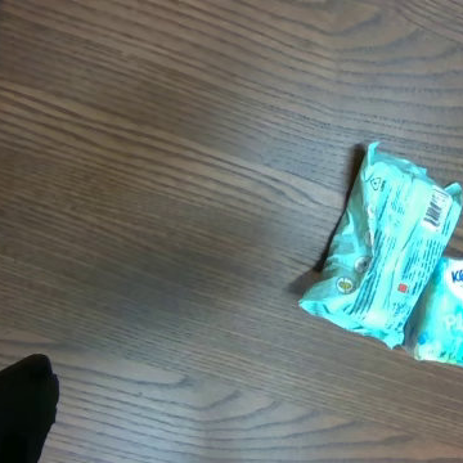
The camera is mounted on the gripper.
I'd like the real length of the teal packet at 396,225, please. Report lengths in inches. close to 4.7 in
The teal packet at 396,225 less wide than 6 in? Yes
What's the camera depth reading for the teal packet at 396,225 in inches? About 10.8 in from the camera.
